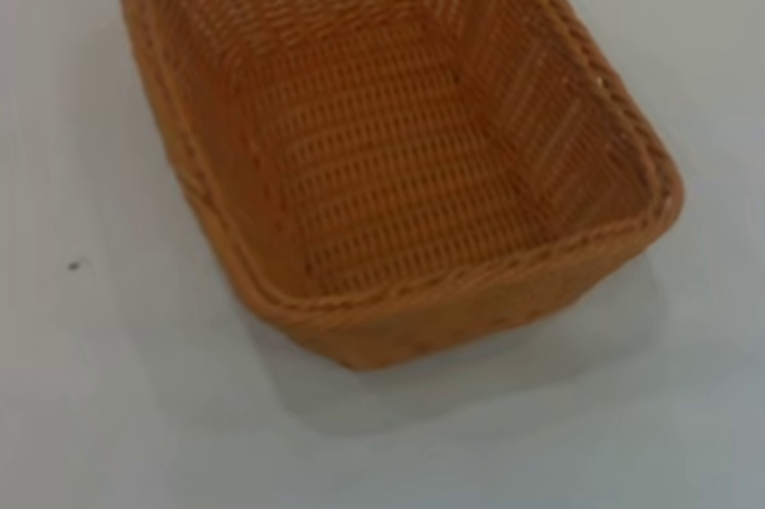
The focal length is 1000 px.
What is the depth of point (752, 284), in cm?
51.7
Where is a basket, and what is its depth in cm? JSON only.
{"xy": [419, 168], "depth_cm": 54.2}
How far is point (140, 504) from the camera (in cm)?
44.7
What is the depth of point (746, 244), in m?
0.53
